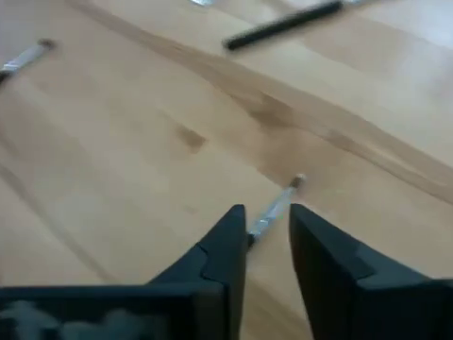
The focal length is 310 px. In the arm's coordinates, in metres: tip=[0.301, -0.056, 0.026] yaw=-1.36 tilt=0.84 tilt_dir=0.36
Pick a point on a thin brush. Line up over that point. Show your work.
Thin brush: at (276, 203)
Going straight down, the gripper lands at: (279, 245)
Offset right in the picture ≈ -0.001 m
Offset up in the picture ≈ 0.021 m
Picture right, in the arm's axes = (cos(yaw), sin(yaw)) = (cos(-1.36), sin(-1.36)) = (0.209, -0.978)
Picture up, in the arm's axes = (-sin(yaw), cos(yaw)) = (0.978, 0.209)
Move = offset right · picture right + offset up · picture up = -0.001 · (0.209, -0.978) + 0.021 · (0.978, 0.209) = (0.020, 0.005) m
New position = tip + move = (0.301, -0.056) + (0.020, 0.005) = (0.321, -0.051) m
Distance to move = √(0.020² + 0.005²) = 0.021 m
Lined up to begin with (within 0.02 m)? 0.021 ≥ 0.02, so no
